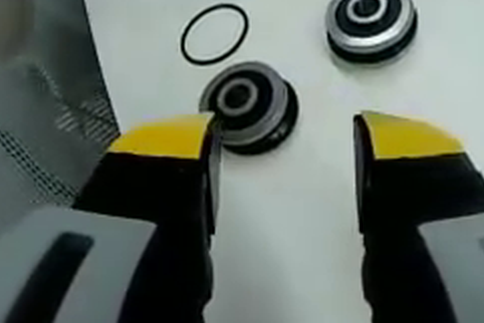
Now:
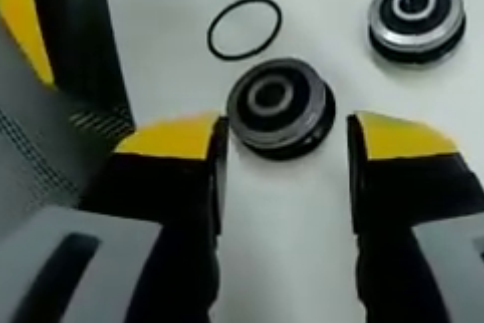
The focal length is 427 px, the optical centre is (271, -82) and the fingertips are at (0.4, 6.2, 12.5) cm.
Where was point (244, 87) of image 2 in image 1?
[214, 89]
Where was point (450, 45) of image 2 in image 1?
[402, 44]
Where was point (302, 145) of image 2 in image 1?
[268, 141]
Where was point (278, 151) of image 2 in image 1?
[245, 147]
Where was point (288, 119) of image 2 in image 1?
[253, 118]
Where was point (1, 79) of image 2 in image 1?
out of view
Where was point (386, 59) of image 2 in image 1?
[343, 59]
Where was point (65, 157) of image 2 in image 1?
[57, 162]
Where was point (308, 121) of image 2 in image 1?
[272, 119]
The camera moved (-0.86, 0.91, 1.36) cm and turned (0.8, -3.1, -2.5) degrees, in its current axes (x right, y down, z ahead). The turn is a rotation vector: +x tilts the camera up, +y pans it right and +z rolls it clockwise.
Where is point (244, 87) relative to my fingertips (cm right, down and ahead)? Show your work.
In image 1: (214, 89)
Lens distortion: too large to triangulate
Depth by eye ≈ 16.8 cm
Right of the camera ≈ -1.1 cm
Down from the camera ≈ 7.0 cm
Offset = (right, down, depth) - fingertips = (-1.1, 7.0, 16.8) - (0.4, 6.2, 12.5) = (-1.5, 0.8, 4.3) cm
Between the fingers? no
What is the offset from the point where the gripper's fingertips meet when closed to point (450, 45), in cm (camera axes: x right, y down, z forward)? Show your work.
In image 1: (402, 44)
Lens distortion: too large to triangulate
Depth by eye ≈ 15.8 cm
Right of the camera ≈ 7.3 cm
Down from the camera ≈ 5.2 cm
Offset = (right, down, depth) - fingertips = (7.3, 5.2, 15.8) - (0.4, 6.2, 12.5) = (6.9, -1.0, 3.3) cm
Between the fingers? no
